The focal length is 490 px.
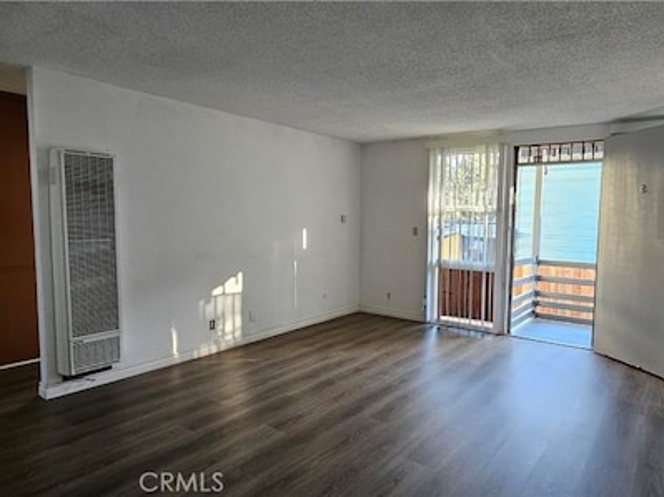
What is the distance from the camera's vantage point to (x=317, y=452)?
2575mm

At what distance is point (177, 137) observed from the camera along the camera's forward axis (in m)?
4.00

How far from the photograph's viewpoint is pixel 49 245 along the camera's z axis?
130 inches

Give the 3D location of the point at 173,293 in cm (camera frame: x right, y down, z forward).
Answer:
(-126, 36, 406)

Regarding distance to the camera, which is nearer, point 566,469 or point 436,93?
point 566,469

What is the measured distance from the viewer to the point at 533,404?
3.13 metres

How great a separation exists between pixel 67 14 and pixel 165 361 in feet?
8.58

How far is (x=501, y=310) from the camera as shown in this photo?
4.97 meters

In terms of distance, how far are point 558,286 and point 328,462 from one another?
14.5 ft

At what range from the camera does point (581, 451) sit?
8.20 ft

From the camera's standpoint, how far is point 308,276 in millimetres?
5417

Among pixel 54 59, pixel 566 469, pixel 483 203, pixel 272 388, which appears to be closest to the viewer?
pixel 566 469

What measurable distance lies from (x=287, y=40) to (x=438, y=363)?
277 centimetres

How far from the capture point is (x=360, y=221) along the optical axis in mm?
6072

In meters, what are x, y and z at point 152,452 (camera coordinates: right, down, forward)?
(-0.93, 1.07, 2.62)

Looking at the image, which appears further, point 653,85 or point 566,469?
point 653,85

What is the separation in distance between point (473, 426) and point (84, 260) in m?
2.73

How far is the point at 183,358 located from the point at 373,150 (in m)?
3.21

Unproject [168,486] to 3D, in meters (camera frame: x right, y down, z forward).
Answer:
(-0.74, 1.10, 2.32)

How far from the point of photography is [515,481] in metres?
2.25

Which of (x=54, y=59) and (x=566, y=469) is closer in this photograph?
(x=566, y=469)

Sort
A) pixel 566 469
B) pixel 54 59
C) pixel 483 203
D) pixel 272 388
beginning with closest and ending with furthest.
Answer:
pixel 566 469 → pixel 54 59 → pixel 272 388 → pixel 483 203

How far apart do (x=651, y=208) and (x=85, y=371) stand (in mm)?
4318
